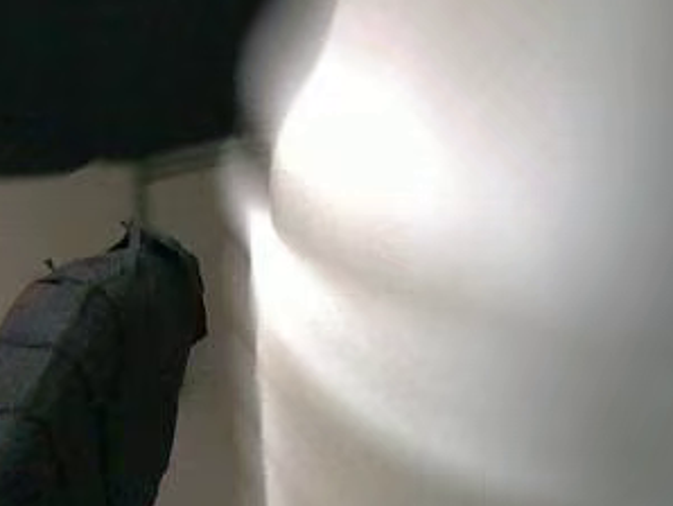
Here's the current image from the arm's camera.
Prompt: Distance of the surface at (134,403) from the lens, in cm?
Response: 8.6cm

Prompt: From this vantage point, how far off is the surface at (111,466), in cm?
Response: 8.1cm

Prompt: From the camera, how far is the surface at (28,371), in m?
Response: 0.074m

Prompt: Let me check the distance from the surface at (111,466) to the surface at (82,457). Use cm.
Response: 0.5cm

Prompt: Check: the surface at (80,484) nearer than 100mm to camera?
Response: Yes

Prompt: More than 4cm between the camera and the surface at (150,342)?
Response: Yes

